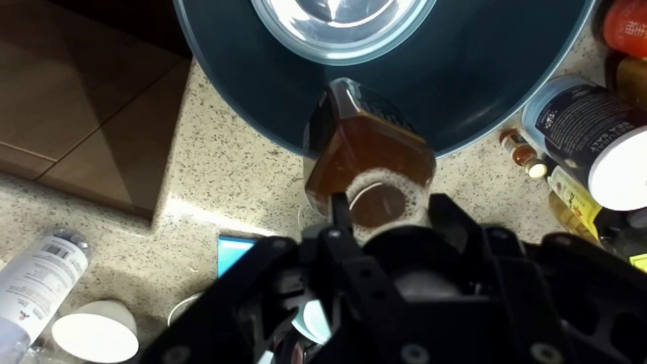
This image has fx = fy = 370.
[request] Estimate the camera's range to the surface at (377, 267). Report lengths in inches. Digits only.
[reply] 4.0
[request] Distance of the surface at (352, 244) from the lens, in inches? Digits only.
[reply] 4.8
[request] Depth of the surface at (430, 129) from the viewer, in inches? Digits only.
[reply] 13.6
